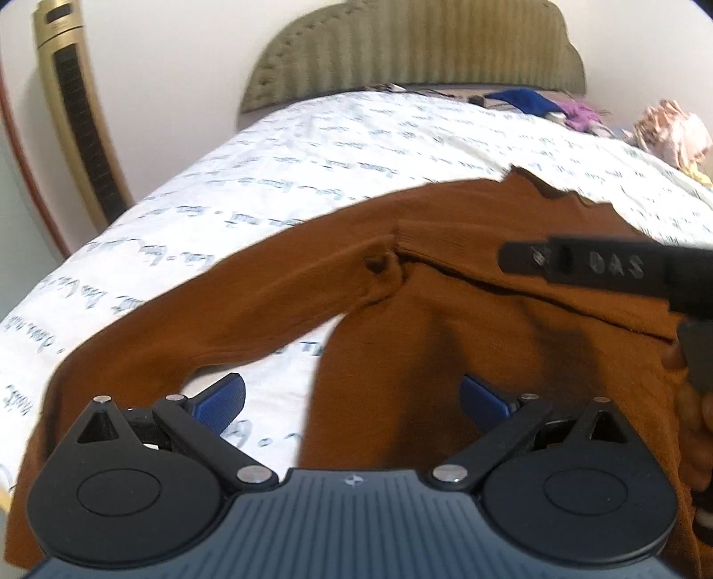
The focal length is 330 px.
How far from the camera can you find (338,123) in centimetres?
51.2

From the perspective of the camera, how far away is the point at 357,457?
16.3cm

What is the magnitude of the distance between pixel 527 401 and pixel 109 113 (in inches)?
44.42

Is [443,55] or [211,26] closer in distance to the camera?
[211,26]

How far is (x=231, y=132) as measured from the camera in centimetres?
93.4

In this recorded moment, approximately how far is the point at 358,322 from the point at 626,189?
53.3 cm

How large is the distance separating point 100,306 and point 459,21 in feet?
4.791

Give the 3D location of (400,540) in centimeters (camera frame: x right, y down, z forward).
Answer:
(0.8, 3.9, 4.2)

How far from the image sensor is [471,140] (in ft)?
1.628

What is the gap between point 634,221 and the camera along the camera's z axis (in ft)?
1.116

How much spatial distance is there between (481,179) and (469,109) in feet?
1.106

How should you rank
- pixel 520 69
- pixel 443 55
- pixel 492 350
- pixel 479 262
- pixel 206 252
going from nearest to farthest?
pixel 492 350 → pixel 479 262 → pixel 206 252 → pixel 443 55 → pixel 520 69

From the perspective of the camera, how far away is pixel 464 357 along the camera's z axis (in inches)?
8.14

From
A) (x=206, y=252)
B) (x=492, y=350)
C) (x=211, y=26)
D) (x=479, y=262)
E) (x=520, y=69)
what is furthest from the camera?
(x=520, y=69)

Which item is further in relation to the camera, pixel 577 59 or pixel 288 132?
pixel 577 59

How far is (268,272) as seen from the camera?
0.864 feet

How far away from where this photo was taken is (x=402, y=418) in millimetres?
179

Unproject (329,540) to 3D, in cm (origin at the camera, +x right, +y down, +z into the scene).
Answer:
(-0.4, 3.9, 4.3)

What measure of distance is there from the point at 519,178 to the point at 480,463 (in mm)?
409

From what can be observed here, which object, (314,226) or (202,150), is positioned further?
(202,150)

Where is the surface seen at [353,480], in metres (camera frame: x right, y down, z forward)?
(0.000, 0.036, 0.058)

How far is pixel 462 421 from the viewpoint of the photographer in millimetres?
176

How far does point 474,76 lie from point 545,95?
424mm
